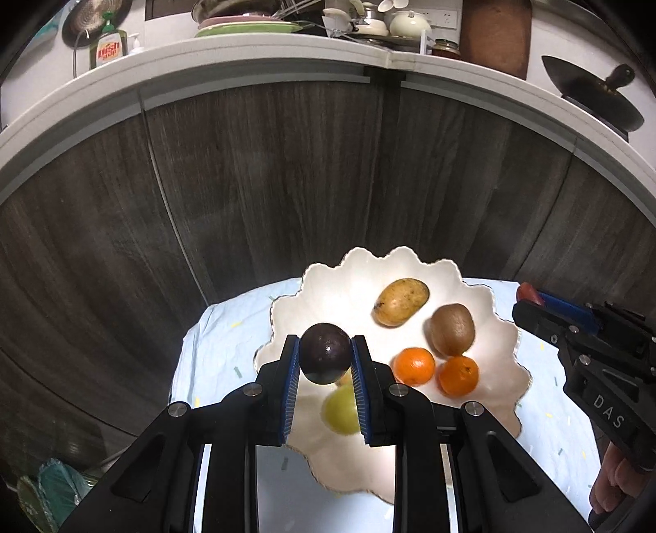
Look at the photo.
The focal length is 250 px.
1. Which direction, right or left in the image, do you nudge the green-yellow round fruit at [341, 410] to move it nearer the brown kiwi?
right
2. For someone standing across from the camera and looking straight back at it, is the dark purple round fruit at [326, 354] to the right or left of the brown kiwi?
right
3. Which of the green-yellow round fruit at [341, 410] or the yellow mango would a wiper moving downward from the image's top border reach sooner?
the yellow mango
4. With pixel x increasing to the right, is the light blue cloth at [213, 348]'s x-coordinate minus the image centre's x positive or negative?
negative
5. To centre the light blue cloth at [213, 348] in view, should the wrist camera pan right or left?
left
